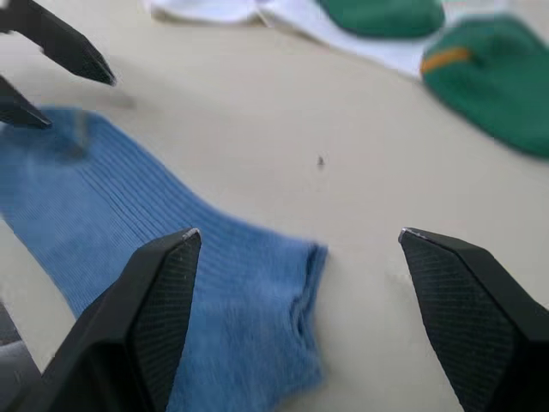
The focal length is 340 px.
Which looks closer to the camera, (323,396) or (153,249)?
(153,249)

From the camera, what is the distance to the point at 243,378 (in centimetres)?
11.2

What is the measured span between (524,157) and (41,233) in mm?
249

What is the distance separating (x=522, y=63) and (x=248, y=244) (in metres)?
0.191

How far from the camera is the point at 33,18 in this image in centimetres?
20.4

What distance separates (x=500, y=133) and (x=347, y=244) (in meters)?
0.107

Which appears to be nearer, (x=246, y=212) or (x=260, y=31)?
(x=246, y=212)

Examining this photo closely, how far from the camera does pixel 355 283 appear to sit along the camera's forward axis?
0.449 feet

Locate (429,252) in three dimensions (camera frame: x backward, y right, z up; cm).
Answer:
(-8.7, 4.0, -1.2)

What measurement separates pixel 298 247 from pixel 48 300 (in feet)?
0.378

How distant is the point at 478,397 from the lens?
0.067 metres

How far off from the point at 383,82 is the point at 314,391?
186 millimetres

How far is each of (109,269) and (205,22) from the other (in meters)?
0.239

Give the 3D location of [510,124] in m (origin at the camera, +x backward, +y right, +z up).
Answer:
(-0.175, 0.124, 0.042)

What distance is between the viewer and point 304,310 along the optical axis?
0.127m

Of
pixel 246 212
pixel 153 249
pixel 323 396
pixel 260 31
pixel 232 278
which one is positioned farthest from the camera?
pixel 260 31

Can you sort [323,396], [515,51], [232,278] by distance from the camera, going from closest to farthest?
[323,396], [232,278], [515,51]

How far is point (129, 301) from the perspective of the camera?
0.062m

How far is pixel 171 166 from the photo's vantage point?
192 millimetres

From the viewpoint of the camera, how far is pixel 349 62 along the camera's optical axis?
0.234 m

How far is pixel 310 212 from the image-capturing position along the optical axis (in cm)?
16.2

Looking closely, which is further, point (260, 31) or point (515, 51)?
point (260, 31)

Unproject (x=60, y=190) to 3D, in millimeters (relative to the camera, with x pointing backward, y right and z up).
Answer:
(-185, -119, 8)
